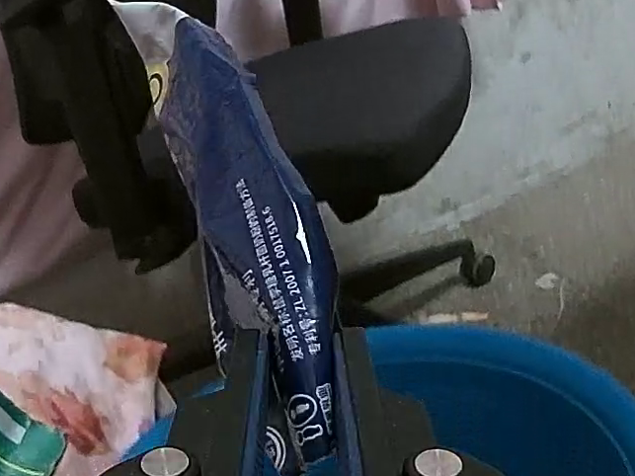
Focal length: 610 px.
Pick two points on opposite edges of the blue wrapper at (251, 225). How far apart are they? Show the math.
Physical span: about 2.7 cm
Endpoints: (201, 241), (317, 206)
Span in the image = sqrt((317 - 201)^2 + (241 - 206)^2) = 121 px
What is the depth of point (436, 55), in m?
0.690
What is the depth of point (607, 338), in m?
0.861
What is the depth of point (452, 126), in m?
0.589
